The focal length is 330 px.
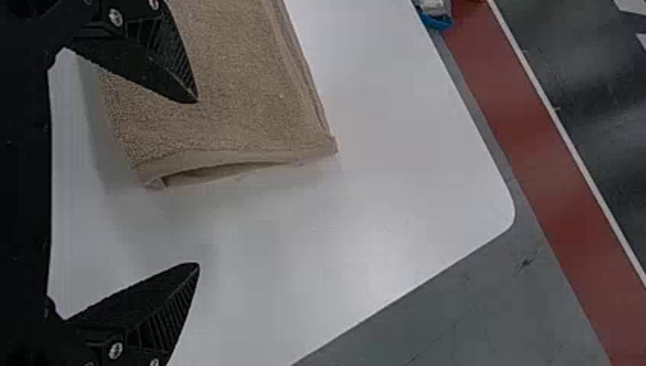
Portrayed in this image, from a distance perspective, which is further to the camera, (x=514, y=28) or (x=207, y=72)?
(x=514, y=28)

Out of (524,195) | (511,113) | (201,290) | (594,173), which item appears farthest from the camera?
(594,173)

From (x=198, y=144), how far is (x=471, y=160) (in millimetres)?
320

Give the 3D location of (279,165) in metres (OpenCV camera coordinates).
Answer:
(-0.040, -0.013, 0.273)

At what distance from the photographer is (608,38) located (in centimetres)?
395.4

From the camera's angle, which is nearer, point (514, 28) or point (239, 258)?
point (239, 258)

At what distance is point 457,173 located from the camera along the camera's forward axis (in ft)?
1.27

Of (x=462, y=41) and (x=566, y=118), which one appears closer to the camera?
(x=462, y=41)

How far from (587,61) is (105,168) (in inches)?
168.93

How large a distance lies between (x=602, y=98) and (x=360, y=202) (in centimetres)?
390.7

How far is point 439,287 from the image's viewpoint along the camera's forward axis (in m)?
1.40

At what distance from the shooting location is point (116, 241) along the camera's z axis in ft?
0.67

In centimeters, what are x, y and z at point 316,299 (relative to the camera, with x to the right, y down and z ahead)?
(-0.9, 9.0, 25.2)

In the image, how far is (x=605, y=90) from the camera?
10.614ft

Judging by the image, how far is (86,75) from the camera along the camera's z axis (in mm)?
228

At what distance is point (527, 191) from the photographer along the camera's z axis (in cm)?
197.8

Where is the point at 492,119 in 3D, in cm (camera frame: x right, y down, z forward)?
(103.8, -38.9, 207.2)

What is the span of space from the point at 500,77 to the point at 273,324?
2577mm

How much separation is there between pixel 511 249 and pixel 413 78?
1640 mm

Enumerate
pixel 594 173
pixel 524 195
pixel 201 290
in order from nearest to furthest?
pixel 201 290 → pixel 524 195 → pixel 594 173

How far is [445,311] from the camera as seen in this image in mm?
1373

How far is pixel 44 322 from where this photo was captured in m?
0.09

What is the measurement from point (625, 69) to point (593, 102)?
145.8 centimetres
